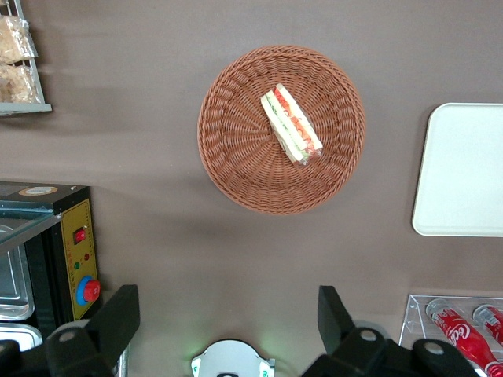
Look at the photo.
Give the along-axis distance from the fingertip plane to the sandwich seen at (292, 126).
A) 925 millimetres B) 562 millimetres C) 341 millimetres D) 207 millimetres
C) 341 millimetres
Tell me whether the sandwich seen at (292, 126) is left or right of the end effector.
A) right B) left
A) right
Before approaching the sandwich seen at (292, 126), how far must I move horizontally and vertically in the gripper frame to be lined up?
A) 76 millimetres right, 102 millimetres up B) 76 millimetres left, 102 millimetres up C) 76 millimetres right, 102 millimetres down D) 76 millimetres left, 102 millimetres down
A) 76 millimetres right, 102 millimetres up
